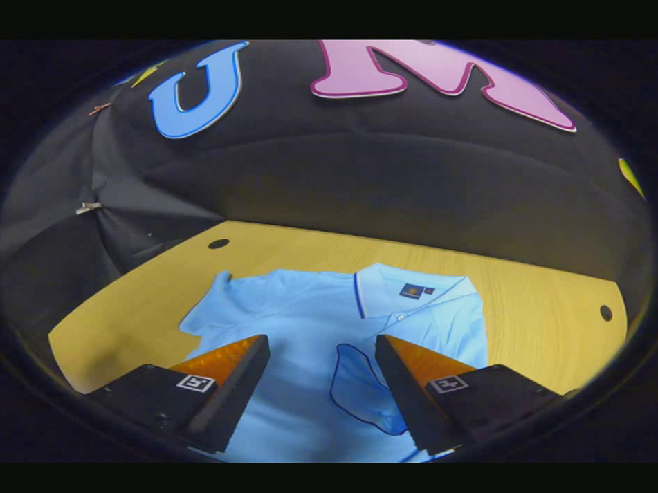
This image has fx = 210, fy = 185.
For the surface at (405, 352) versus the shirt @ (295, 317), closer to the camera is the surface at (405, 352).
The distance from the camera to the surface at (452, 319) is 22.5 centimetres.
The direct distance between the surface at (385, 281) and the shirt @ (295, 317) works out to 14.7 centimetres.
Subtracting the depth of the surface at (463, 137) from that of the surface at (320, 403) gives -5.4 centimetres.
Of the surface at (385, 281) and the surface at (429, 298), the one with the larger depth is the surface at (385, 281).
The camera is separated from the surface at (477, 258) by 34.9 centimetres.
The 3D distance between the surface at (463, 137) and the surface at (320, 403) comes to 39.5 centimetres.
